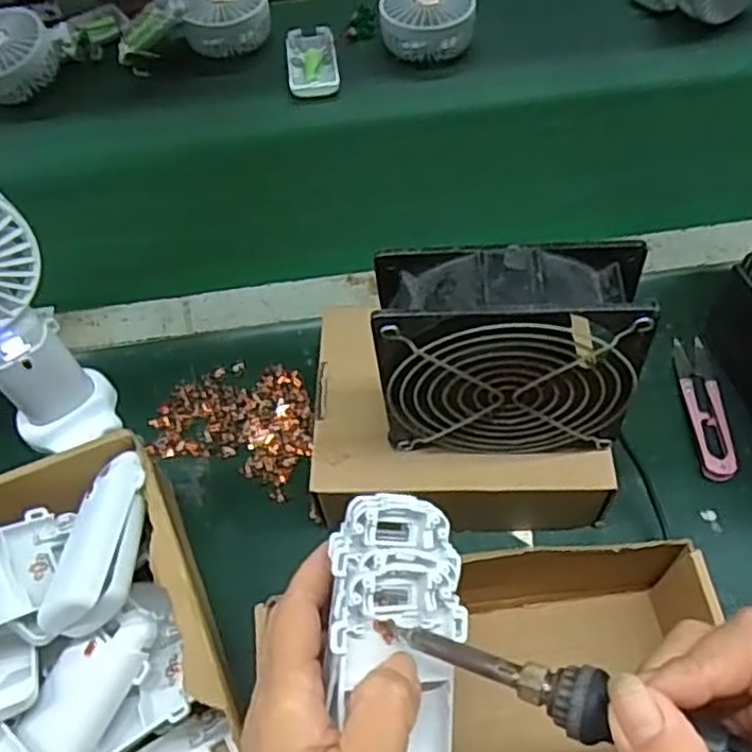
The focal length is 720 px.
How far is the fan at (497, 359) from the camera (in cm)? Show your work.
Edge pixels: (370, 323), (657, 323)
True span: about 14.0 cm
Span in pixels = 657 - 370 = 287 px
Distance from the camera = focal length * true span / span in pixels = 720 * 14.0 / 287 = 35.1 cm
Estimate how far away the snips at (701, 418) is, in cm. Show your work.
Edge pixels: (677, 338), (718, 482)
True span: about 9.4 cm
Span in pixels = sqrt((718 - 677)^2 + (482 - 338)^2) = 150 px
Distance from the camera = focal length * true span / span in pixels = 720 * 9.4 / 150 = 45.1 cm
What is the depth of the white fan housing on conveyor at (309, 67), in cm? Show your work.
Edge pixels: (315, 27), (315, 98)
True span: about 6.8 cm
Span in pixels = 98 - 27 = 71 px
Distance from the camera = focal length * true span / span in pixels = 720 * 6.8 / 71 = 69.0 cm
